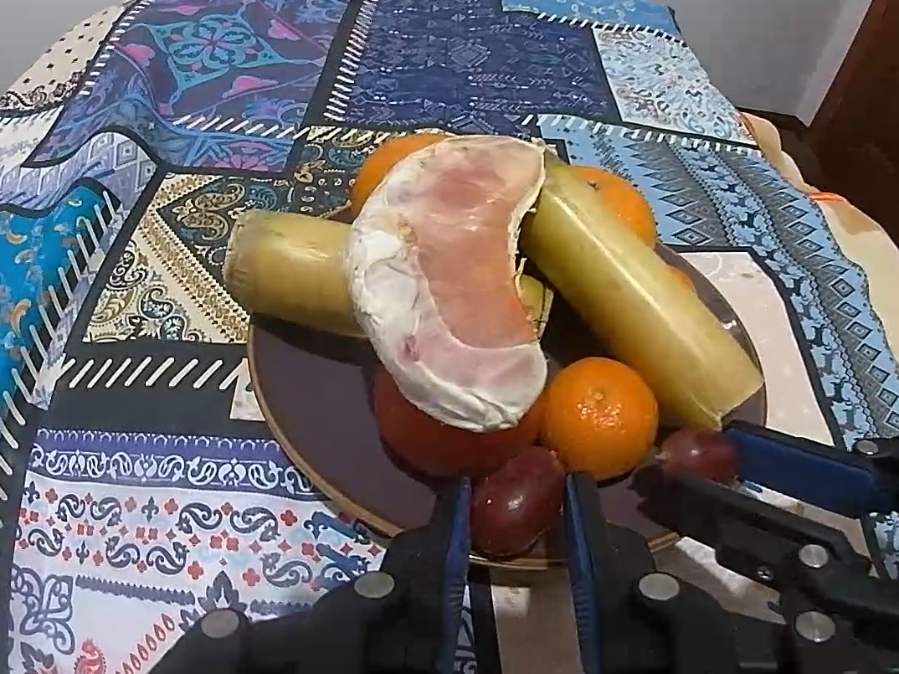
[request] From the camera's spot, on which side of the small dark red fruit at pixel column 706, row 454 should I tell someone to look for the peeled pomelo segment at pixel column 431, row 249, right or left?
[reply] Left.
[request] Would the small dark red fruit at pixel column 706, row 454 have to shift right in the image to move horizontally toward the peeled pomelo segment?
[reply] No.
